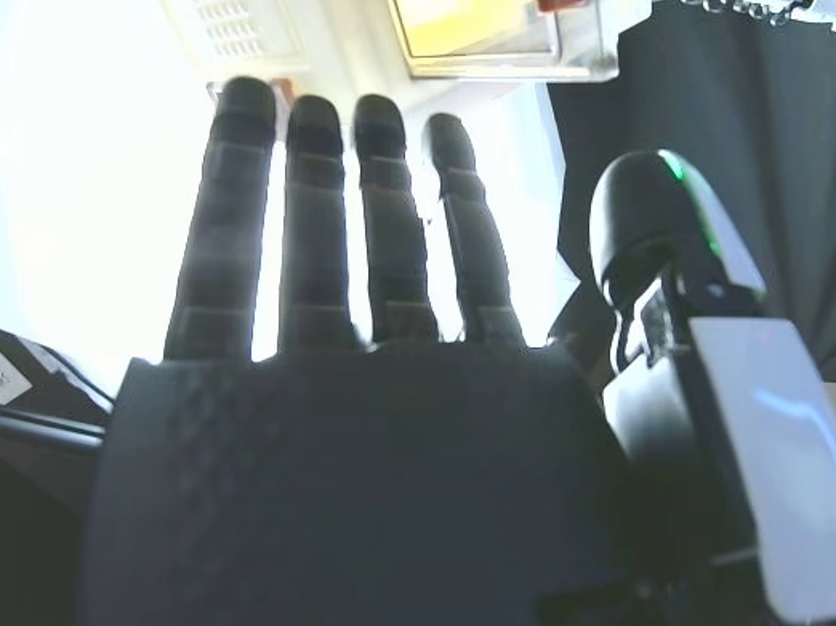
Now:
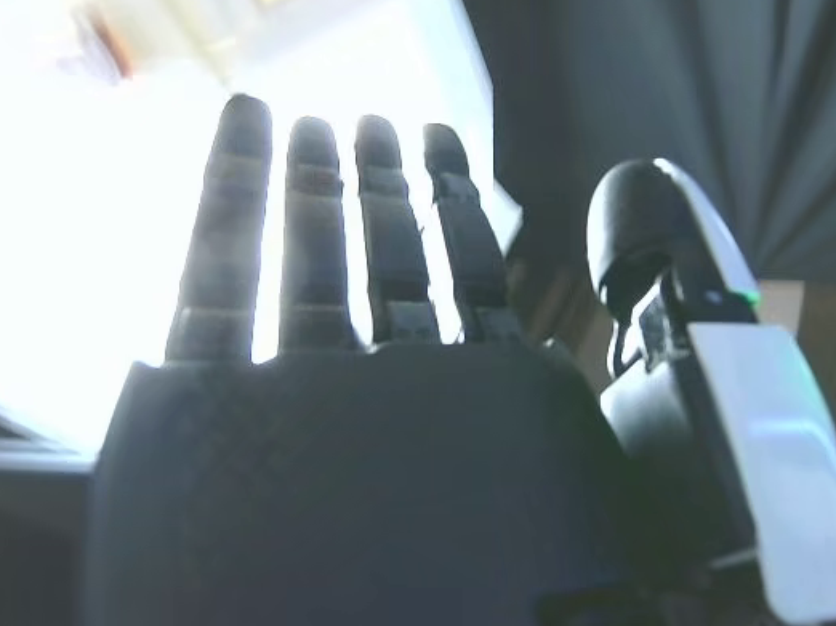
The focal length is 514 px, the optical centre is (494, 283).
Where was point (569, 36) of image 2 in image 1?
[641, 126]
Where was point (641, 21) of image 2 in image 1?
[711, 118]
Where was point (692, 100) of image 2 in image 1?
[756, 194]
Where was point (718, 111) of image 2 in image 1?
[781, 207]
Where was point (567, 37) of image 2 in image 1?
[640, 127]
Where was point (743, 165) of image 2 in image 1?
[805, 261]
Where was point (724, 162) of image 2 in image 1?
[785, 256]
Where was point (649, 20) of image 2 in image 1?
[719, 117]
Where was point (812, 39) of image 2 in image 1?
out of view
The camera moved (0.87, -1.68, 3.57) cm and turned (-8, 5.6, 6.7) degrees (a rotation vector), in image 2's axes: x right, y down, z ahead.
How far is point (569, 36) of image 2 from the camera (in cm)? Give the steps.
Same point in image 1: (641, 126)
Lens distortion: small
Without the rotation = (641, 126) rotated by (8, -5.6, -6.7) degrees = (571, 34)
Shift in x = 571 − 569 = 2 px, too small to triangulate
Estimated depth ≈ 81.6 cm
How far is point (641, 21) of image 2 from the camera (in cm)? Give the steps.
Same point in image 1: (711, 118)
Lens distortion: small
Without the rotation = (711, 118) rotated by (8, -5.6, -6.7) degrees = (640, 20)
Shift in x = 640 − 641 = -1 px, too small to triangulate
Estimated depth ≈ 76.3 cm
